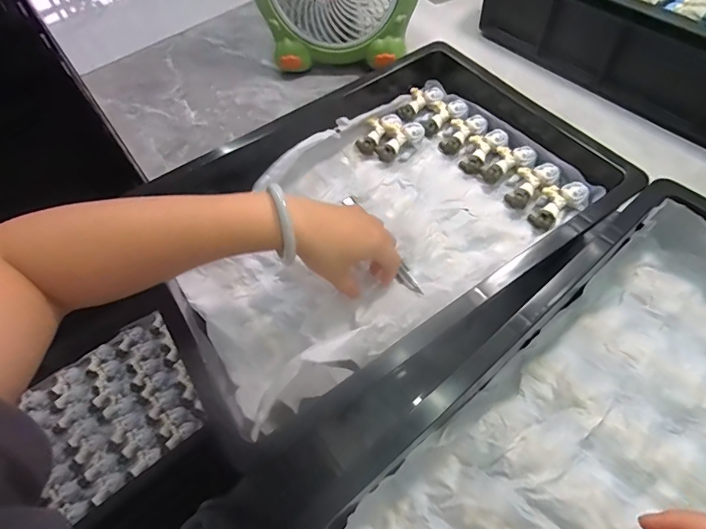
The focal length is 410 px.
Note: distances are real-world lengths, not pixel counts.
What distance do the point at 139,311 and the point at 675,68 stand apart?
88.2 centimetres

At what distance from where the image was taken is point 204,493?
537mm

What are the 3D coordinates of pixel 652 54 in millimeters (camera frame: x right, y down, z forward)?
(375, -263, 510)

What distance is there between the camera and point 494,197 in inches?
18.16

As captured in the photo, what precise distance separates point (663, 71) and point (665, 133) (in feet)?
0.250

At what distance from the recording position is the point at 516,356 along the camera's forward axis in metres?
0.362

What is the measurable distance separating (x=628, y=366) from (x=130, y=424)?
0.721 m

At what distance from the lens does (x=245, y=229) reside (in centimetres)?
30.7

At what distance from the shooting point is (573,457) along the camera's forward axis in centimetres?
32.3

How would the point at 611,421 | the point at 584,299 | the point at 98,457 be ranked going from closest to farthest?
the point at 611,421 → the point at 584,299 → the point at 98,457

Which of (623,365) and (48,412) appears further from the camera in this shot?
(48,412)

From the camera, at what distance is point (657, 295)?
38.6cm

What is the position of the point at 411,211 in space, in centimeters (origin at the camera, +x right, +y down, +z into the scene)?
(6.5, -5.9, 45.2)

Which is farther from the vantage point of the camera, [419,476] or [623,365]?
[623,365]

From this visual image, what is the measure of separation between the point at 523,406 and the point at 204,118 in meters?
0.564

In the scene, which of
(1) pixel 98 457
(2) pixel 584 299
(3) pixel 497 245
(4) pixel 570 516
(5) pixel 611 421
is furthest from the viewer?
(1) pixel 98 457

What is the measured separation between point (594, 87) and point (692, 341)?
38.8 cm

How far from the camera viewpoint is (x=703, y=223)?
0.366m

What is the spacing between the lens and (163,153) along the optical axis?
0.585 metres

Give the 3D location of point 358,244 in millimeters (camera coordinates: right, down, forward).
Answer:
(4, -17, 346)

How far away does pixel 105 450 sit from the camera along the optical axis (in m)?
0.671

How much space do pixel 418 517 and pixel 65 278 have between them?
310mm
